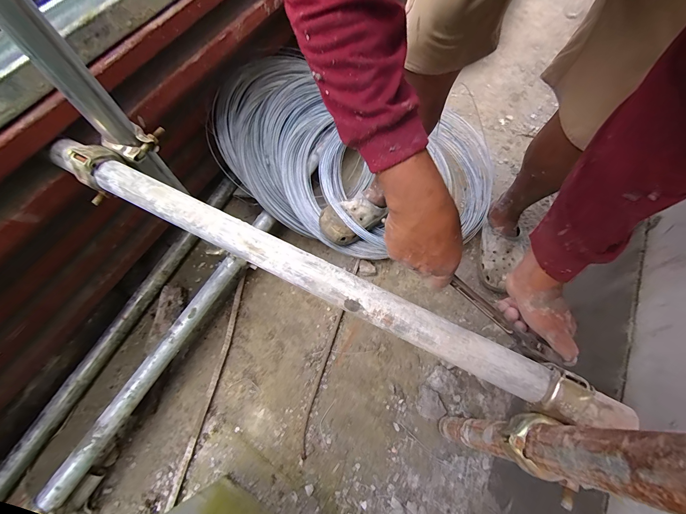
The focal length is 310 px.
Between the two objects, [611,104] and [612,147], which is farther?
[611,104]

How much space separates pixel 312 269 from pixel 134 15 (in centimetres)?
51.3

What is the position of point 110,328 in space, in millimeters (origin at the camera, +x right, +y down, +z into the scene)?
(-595, 184, 781)

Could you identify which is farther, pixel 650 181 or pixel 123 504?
pixel 123 504

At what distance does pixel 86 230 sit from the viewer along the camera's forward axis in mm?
686

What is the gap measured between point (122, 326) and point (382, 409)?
0.69 m

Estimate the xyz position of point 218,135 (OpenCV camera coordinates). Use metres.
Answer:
(-0.328, -0.321, 0.806)

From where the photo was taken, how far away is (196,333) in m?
0.82

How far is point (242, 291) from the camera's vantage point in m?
0.86

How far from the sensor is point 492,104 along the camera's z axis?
121.4 centimetres

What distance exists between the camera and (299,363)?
0.78 meters

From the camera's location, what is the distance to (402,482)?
66.6cm

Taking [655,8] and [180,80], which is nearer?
[655,8]

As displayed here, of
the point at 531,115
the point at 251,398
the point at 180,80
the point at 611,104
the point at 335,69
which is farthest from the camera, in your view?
the point at 531,115

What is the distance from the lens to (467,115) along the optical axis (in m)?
1.17

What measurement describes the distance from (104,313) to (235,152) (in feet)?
1.81

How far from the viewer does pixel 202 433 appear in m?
0.72

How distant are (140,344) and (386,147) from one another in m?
0.86

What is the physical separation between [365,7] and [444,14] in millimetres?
248

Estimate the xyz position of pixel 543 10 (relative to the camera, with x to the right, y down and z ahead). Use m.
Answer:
(0.992, -1.218, 1.508)

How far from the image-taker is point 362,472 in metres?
0.68

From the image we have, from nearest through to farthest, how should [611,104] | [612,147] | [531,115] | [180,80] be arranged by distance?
1. [612,147]
2. [611,104]
3. [180,80]
4. [531,115]

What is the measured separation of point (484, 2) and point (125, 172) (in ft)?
1.86
